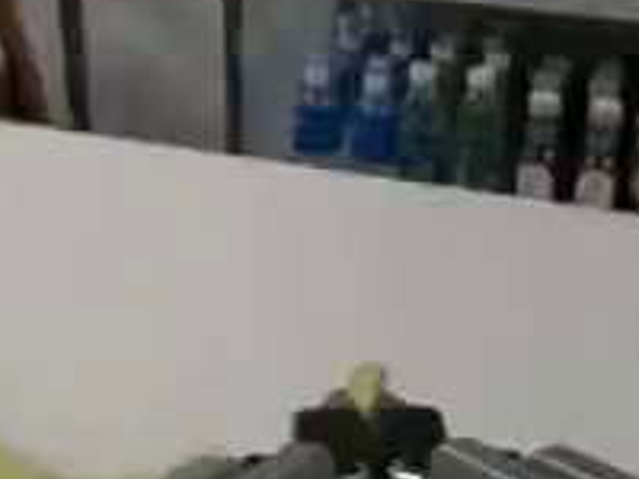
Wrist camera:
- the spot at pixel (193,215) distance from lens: 0.529m
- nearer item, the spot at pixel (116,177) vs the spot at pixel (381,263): the spot at pixel (381,263)
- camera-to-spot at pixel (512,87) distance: 1.345m
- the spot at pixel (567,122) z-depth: 1.316m
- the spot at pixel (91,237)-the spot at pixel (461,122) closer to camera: the spot at pixel (91,237)
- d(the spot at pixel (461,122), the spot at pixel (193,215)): 0.828m
